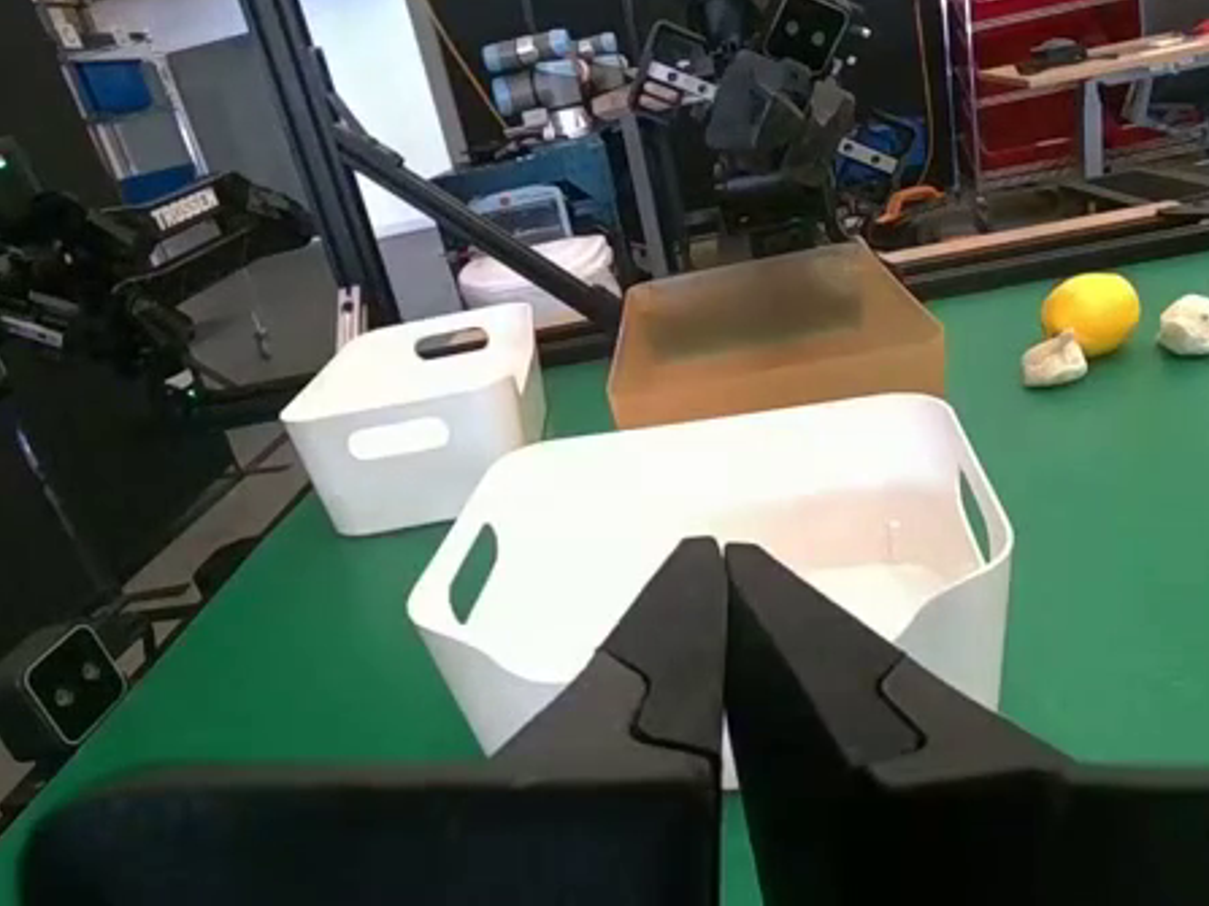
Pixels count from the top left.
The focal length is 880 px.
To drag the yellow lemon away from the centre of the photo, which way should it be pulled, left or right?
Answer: right
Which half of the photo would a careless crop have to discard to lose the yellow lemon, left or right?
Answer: right
